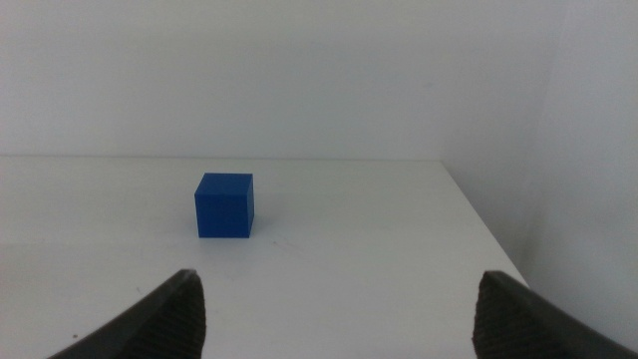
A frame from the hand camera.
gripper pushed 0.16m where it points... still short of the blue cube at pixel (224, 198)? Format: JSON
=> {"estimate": true}
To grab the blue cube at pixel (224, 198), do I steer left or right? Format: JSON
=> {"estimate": "left"}
